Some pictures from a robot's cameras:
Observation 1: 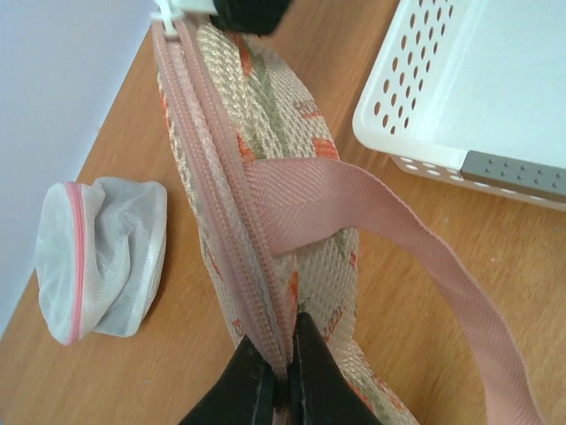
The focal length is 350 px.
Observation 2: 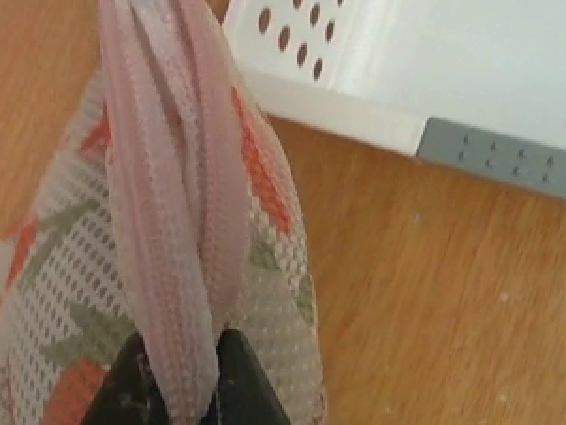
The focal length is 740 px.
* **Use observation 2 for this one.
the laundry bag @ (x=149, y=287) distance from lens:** 3.4 inches
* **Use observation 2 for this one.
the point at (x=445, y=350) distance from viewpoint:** 10.3 inches
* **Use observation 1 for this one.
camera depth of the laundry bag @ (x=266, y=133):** 3.8 inches
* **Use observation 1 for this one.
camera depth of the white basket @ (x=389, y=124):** 9.1 inches
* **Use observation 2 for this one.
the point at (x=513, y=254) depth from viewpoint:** 10.2 inches
